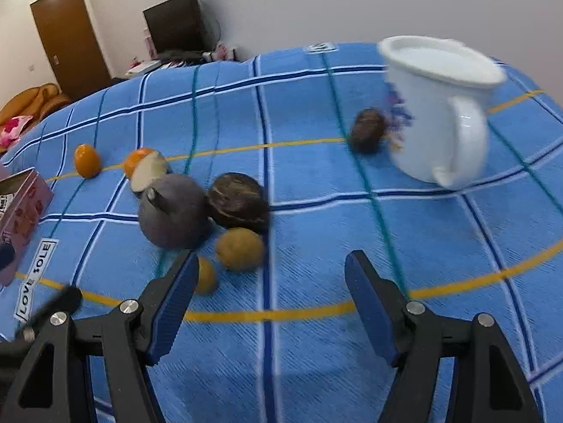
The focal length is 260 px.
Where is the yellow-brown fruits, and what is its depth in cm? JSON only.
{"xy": [241, 249], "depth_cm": 14.8}
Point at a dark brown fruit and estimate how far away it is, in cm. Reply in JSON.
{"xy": [238, 207], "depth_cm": 16.2}
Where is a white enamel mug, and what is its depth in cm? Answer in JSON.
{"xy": [439, 112], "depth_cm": 14.0}
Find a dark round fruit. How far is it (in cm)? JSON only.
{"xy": [369, 130], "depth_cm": 20.4}
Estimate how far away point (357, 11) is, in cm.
93.9
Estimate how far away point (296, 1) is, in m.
1.08
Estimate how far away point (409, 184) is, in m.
0.19
